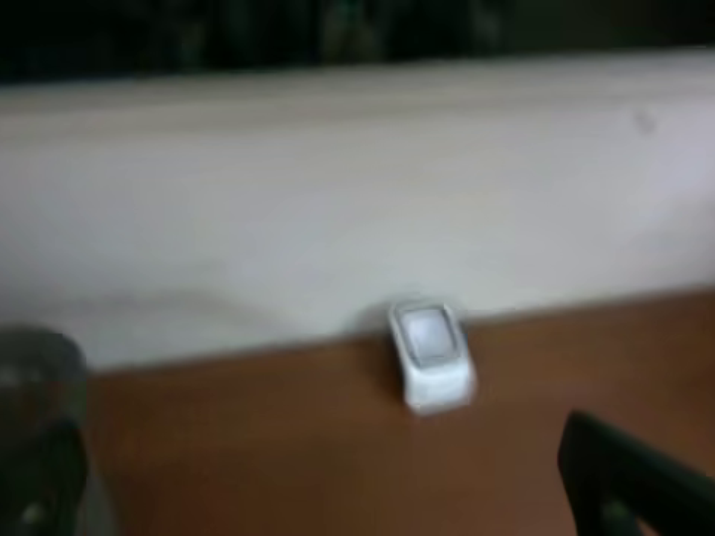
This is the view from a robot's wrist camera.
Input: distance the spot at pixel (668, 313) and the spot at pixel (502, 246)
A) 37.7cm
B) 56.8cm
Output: A
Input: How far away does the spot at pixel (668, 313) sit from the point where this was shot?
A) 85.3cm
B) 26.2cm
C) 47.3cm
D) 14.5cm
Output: A
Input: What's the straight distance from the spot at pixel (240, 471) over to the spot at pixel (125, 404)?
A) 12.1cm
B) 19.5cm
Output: B
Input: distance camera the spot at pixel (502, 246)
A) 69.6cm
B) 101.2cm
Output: A
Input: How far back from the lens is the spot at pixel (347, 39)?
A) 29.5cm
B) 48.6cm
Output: B
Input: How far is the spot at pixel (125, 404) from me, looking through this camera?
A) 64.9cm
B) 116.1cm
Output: A
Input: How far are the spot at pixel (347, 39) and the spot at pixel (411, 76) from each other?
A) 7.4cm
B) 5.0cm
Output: A
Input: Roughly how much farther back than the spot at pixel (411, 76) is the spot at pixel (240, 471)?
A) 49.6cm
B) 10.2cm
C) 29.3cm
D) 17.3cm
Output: B
